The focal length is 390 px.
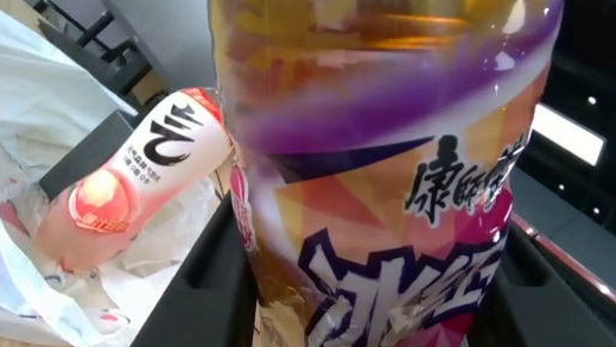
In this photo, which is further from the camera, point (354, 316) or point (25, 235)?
point (25, 235)

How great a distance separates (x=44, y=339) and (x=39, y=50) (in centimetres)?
27.1

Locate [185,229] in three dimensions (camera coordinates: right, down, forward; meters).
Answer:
(-0.119, 0.055, 0.386)

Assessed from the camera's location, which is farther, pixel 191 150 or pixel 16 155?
pixel 16 155

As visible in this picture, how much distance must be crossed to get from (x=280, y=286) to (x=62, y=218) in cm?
28.6

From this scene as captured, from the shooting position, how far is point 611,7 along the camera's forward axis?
2.534 meters

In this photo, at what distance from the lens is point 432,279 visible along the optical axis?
0.071 m

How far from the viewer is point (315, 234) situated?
0.224 ft

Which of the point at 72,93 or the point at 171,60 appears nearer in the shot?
the point at 72,93

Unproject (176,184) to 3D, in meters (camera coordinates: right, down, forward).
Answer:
(-0.104, 0.009, 0.316)

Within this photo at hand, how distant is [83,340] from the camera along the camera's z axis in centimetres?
22.6

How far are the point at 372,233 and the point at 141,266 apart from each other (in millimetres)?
331

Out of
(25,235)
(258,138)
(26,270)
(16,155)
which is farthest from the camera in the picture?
(16,155)

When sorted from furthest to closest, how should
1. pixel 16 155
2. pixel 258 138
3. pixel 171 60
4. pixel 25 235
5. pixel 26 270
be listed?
pixel 171 60 > pixel 16 155 > pixel 25 235 > pixel 26 270 > pixel 258 138

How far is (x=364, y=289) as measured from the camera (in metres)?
0.071

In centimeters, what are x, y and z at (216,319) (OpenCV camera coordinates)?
(-1.7, 2.7, 7.2)

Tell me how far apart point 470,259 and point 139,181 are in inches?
11.05

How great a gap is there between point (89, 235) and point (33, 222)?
57 mm

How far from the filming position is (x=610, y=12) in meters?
2.561

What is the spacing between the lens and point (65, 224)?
300 mm

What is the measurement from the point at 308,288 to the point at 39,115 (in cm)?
42.7

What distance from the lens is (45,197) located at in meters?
0.363

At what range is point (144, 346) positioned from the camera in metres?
0.067
